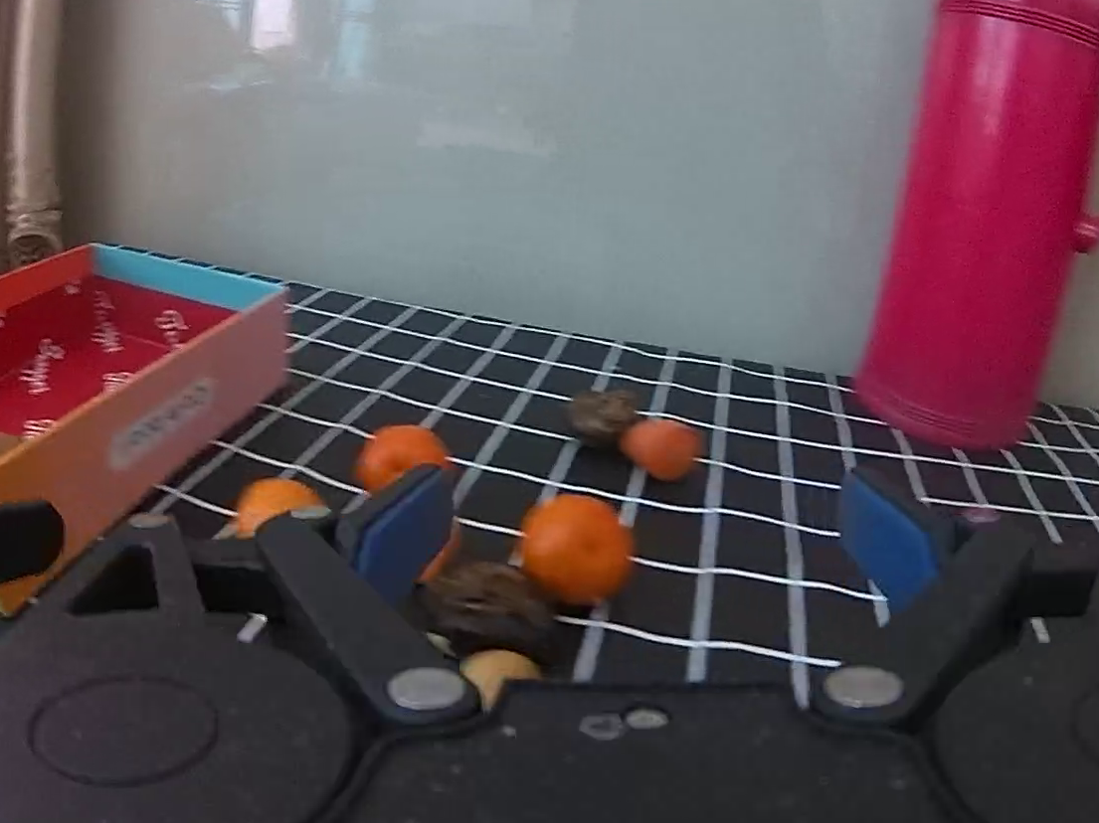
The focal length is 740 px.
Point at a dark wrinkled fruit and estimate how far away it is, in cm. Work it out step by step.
Pixel: (597, 416)
Edges: (569, 421), (639, 416)
Size in the image = √((639 − 569)² + (421 − 416)²) = 70 px
Real size ≈ 3.7 cm
Depth = focal length × real size ÷ size in the image = 740 × 3.7 ÷ 70 = 39.1 cm
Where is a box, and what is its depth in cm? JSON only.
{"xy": [116, 359], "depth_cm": 36.7}
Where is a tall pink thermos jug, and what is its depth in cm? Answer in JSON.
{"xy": [995, 224], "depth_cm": 42.7}
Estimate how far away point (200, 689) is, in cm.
4.9
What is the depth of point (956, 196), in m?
0.439
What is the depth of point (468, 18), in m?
0.535
